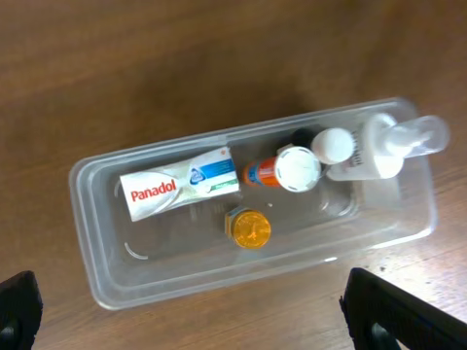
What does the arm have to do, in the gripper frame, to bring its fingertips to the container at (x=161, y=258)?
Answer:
Left: 40 mm, then down: 177 mm, then forward: 218 mm
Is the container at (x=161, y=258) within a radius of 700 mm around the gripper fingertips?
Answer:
Yes
